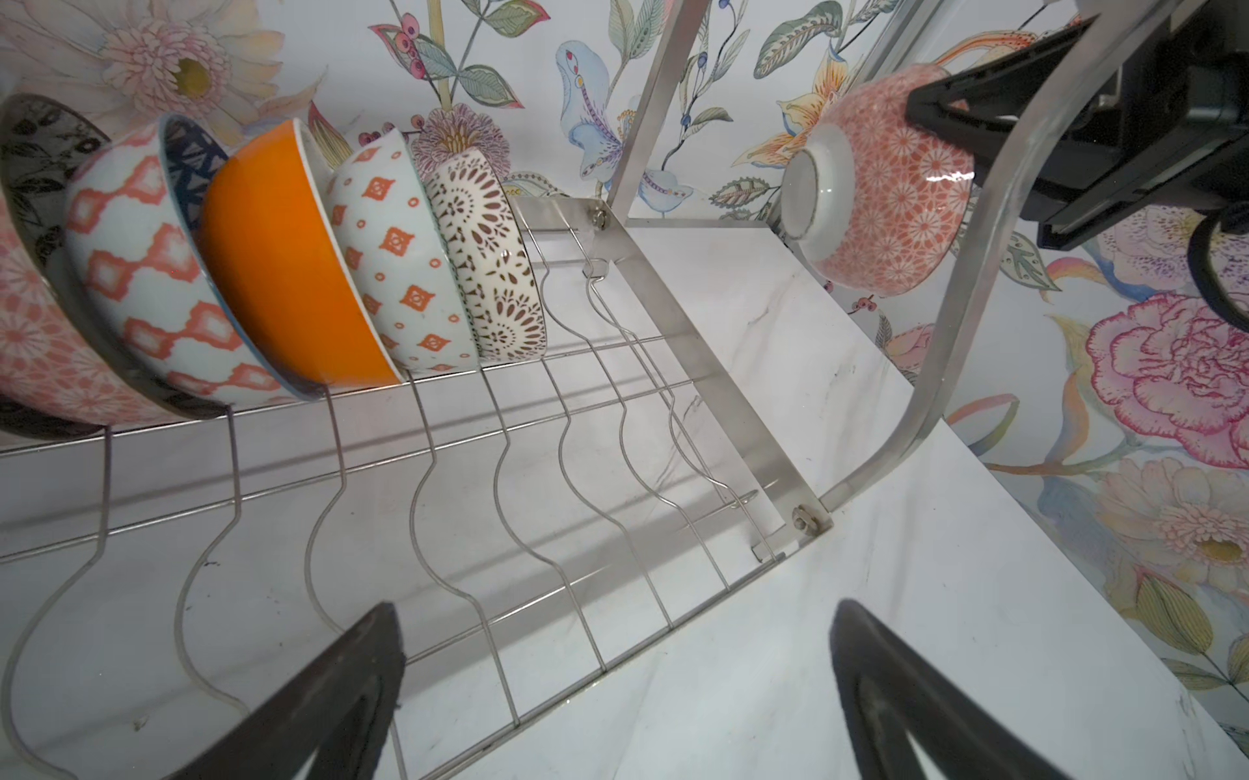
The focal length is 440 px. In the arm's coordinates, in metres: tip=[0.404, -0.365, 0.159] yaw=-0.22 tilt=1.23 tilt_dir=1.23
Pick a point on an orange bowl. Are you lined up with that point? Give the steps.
Orange bowl: pixel (270, 253)
Where the gripper would land if it went straight down: (508, 721)
Offset right in the image ≈ -0.122 m
Offset up in the image ≈ 0.108 m
Image right, in the arm's axes = (cos(yaw), sin(yaw)) = (cos(-0.22), sin(-0.22)) = (0.976, -0.218)
Image up, in the arm's axes = (-sin(yaw), cos(yaw)) = (0.218, 0.976)
Move = offset right × image right + offset up × image up = -0.122 × (0.976, -0.218) + 0.108 × (0.218, 0.976) = (-0.096, 0.132) m
Target = tip + move = (0.404, -0.365) + (-0.096, 0.132) = (0.308, -0.233) m
Length of the move = √((-0.096)² + 0.132²) = 0.163 m
Lined up (within 0.02 m)? 0.163 ≥ 0.02, so no
